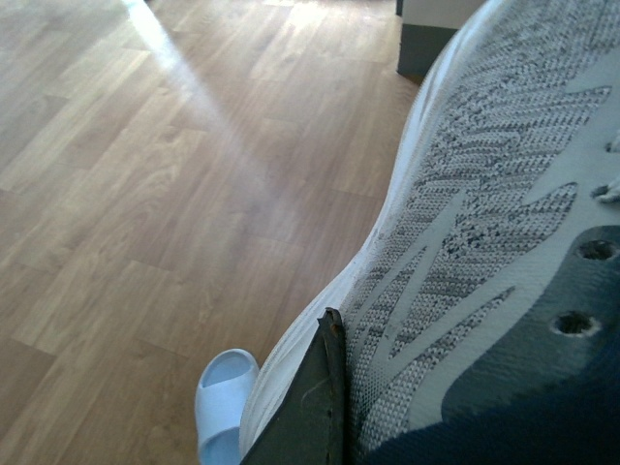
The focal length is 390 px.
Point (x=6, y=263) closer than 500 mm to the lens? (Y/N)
N
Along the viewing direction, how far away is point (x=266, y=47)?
959 mm
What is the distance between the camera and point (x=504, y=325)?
60 mm
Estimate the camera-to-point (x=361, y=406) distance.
70 mm
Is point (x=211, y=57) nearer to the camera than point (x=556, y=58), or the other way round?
point (x=556, y=58)
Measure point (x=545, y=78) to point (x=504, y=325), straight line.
68 mm
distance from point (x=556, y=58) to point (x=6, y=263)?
875 mm
